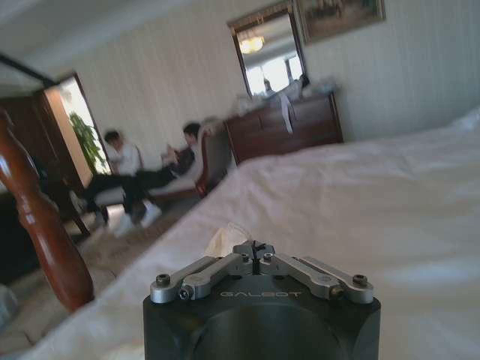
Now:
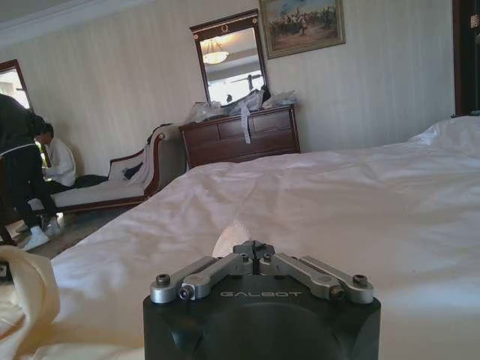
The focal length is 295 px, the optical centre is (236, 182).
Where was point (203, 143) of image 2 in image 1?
[246, 134]
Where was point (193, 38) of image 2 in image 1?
[230, 33]
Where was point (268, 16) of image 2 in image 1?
[303, 2]
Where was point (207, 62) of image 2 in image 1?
[244, 52]
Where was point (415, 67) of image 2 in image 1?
[466, 37]
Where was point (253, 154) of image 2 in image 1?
[295, 141]
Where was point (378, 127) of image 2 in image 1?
[424, 105]
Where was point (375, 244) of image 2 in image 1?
[398, 233]
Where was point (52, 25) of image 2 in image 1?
[103, 36]
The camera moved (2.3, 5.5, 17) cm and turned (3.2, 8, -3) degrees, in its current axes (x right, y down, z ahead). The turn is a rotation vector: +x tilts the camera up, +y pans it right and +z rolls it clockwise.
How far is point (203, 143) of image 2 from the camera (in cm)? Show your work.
In image 1: (246, 134)
Lens distortion: small
Without the rotation = (246, 134) rotated by (-3.2, -8, 3) degrees = (207, 150)
Disparity in y = 150 - 143 = 7 px, too small to triangulate
Estimated depth ≈ 297.1 cm
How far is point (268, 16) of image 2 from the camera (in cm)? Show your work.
In image 1: (303, 2)
Lens distortion: small
Without the rotation = (303, 2) rotated by (-3.2, -8, 3) degrees = (268, 30)
Disparity in y = 30 - 16 = 14 px
Pixels from centre = 30 - 182 = -152 px
Depth = (focal length * move down - pixels from centre * move ahead) / disparity = (295 * 5.5 - (-152) * 17) / 14 = (1622.5 - (-2584)) / 14 = 4206.5 / 14 = 300.5 cm
